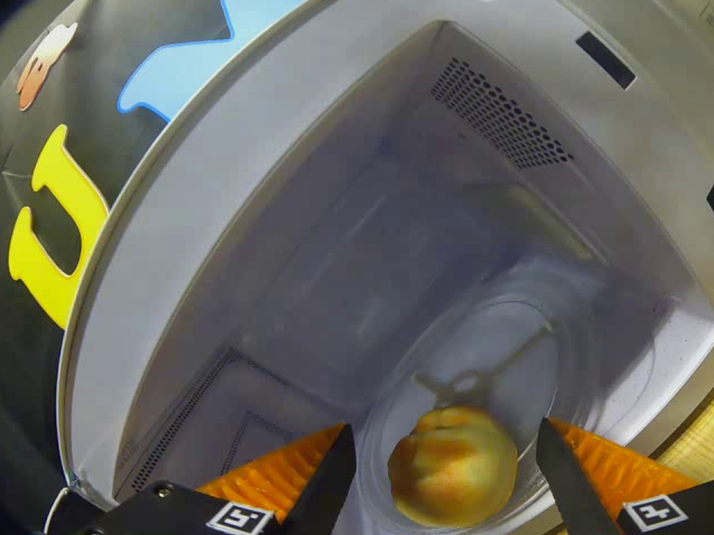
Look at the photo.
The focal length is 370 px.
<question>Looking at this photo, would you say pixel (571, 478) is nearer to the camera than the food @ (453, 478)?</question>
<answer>yes</answer>
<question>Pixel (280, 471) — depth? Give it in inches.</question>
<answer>4.0 in</answer>
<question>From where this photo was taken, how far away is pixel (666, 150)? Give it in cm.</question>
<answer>8.0 cm</answer>
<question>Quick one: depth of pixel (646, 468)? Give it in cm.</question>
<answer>6.9 cm</answer>
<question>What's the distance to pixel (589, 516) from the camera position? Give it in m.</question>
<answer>0.061 m</answer>
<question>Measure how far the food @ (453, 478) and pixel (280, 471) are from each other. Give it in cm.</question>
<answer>7.1 cm</answer>
